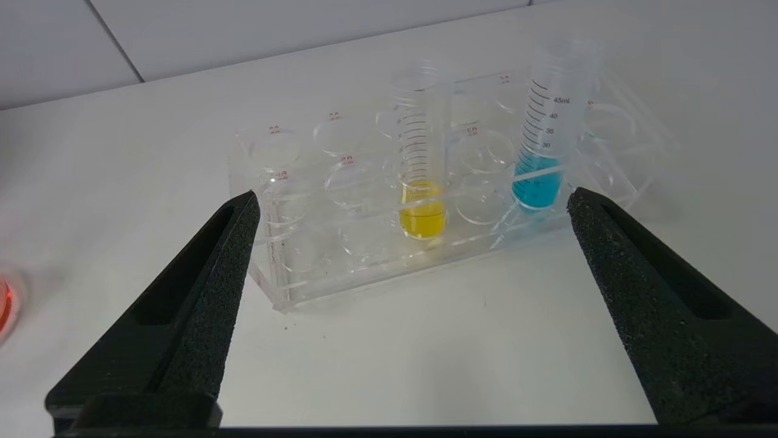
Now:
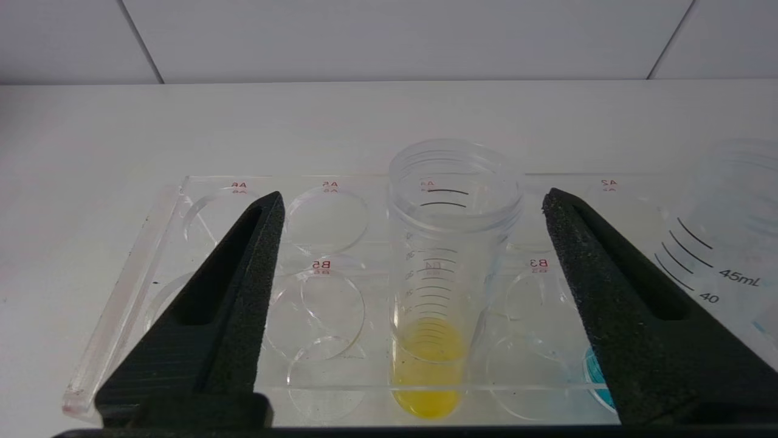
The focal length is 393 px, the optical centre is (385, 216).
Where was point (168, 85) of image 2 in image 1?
[151, 82]
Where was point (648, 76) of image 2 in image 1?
[529, 3]
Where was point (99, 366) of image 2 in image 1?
hidden
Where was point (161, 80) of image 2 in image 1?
[142, 79]
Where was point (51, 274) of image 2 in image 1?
[126, 239]
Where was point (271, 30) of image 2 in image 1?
[232, 18]
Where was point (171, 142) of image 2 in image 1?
[174, 126]
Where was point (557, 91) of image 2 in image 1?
[465, 27]
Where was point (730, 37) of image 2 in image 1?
out of view
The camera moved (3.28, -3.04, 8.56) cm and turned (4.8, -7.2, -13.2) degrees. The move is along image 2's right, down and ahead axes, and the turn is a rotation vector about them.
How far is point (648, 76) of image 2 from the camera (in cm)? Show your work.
Same point in image 1: (529, 3)
Lens distortion: small
Without the rotation = (529, 3) rotated by (-4.8, 7.2, 13.2) degrees = (624, 76)
Parallax in x = 624 - 648 = -24 px
Pixels from centre = 624 - 385 = 239 px
Depth = (focal length × move right - pixels from centre × move ahead) / parallax = (393 × 3.28 - 239 × 8.56) / (-24) = (1289.04 - 2045.84) / (-24) = -756.8 / (-24) = 31.5 cm
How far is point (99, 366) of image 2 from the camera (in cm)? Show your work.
Same point in image 1: hidden, so can't triangulate
Estimated depth ≈ 18.3 cm
